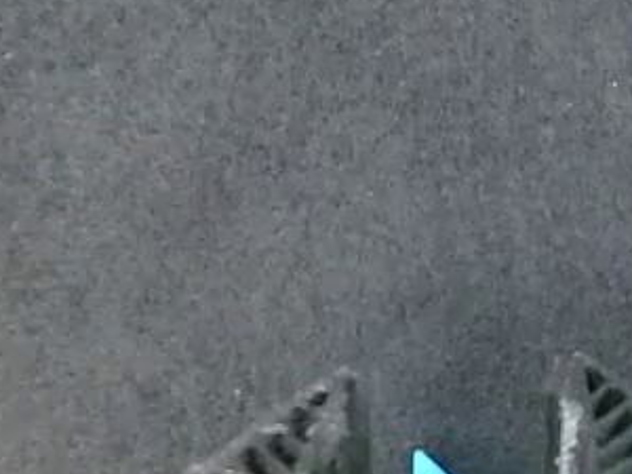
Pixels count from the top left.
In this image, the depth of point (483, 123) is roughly 16 cm.
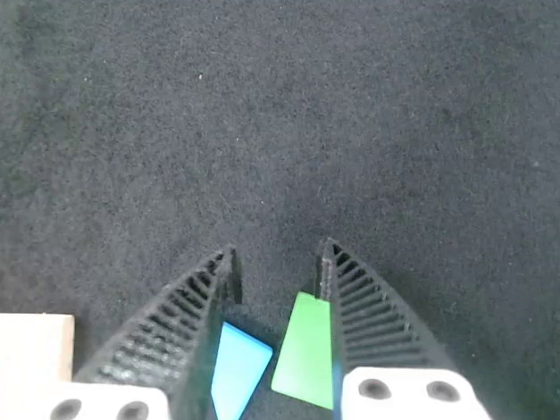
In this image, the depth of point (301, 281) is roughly 16 cm.
